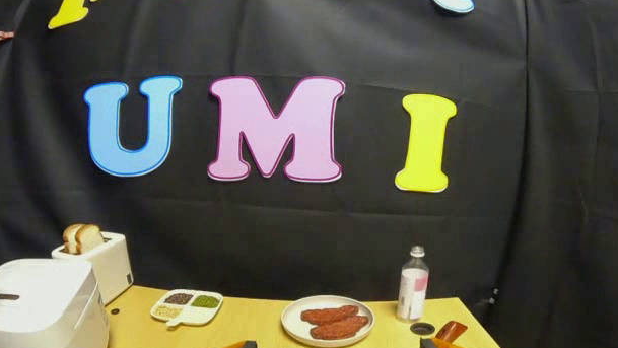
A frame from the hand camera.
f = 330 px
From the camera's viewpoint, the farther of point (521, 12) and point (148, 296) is point (521, 12).
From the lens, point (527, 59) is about 35.1in away.
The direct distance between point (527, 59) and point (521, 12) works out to 9.2in.
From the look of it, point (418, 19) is 33.8in from the camera.
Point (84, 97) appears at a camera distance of 30.6in.
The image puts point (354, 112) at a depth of 33.5in.
